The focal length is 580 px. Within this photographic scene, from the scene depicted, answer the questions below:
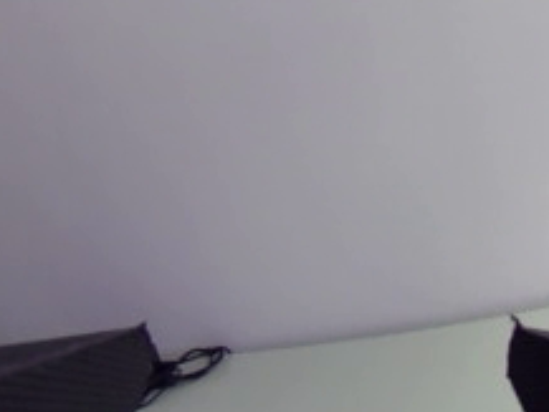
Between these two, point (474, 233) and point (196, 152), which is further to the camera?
point (196, 152)

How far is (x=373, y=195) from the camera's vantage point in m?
0.794

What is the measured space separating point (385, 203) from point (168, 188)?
33.0 cm

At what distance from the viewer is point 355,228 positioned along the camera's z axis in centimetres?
81.3

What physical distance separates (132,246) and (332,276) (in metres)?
0.327

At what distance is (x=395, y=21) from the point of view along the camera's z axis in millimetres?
726

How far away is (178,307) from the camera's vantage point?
92.5cm

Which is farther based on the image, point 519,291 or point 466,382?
point 519,291

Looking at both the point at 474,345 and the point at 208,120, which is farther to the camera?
the point at 208,120

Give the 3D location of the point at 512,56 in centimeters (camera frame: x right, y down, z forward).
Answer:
(31.2, -19.7, 69.5)

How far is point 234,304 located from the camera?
897 millimetres

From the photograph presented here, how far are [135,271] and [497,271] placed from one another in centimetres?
56.8

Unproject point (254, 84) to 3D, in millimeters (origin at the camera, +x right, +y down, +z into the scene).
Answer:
(-30, -170, 799)

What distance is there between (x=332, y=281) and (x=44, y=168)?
0.518 metres

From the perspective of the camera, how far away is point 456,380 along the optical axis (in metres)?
0.644

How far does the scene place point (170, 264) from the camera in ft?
2.972

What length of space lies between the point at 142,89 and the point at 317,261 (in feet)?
1.207

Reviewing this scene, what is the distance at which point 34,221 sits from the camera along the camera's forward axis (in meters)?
0.960

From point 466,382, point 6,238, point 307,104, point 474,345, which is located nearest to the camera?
point 466,382

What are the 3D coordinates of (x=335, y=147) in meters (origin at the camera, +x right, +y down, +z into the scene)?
(0.084, -0.080, 0.791)

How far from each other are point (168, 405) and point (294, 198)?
352 millimetres

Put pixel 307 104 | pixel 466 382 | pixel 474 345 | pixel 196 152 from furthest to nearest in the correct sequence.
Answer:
pixel 196 152
pixel 307 104
pixel 474 345
pixel 466 382

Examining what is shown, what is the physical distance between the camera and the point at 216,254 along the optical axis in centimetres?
88.2
